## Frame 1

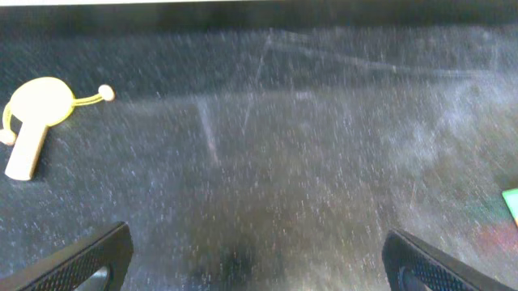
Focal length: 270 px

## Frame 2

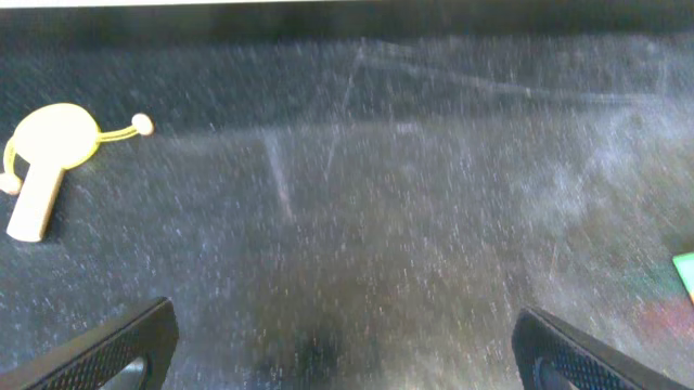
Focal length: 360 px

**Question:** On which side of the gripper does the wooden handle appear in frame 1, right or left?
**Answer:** left

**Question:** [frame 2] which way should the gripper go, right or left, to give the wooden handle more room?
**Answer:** right

